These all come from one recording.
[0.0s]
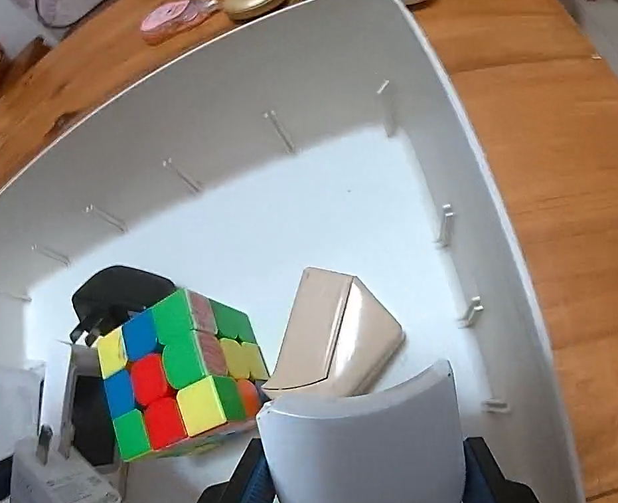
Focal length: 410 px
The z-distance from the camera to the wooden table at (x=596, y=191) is 16.4 cm.
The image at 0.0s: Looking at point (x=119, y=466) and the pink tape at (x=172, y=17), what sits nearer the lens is point (x=119, y=466).
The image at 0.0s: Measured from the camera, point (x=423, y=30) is 22.9 cm away.
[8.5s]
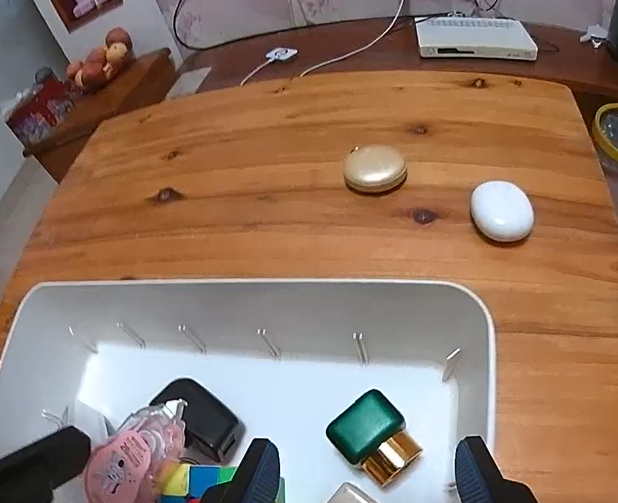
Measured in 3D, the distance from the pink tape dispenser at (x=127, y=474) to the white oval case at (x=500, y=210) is 28.7 cm.
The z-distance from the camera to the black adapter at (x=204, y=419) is 22.5 cm.
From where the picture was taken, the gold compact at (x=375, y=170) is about 32.6 cm away.
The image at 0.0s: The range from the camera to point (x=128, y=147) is 18.7 cm.
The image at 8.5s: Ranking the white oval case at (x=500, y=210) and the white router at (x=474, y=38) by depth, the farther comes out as the white router.
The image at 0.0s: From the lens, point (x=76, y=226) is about 22.7 cm away.
